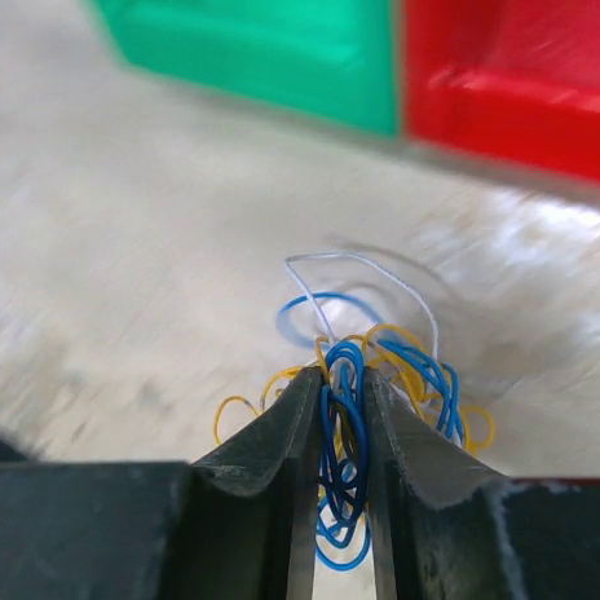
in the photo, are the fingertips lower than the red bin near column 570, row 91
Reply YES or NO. YES
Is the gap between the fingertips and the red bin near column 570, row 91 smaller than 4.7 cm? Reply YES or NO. NO
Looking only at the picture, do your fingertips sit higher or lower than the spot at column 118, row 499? higher
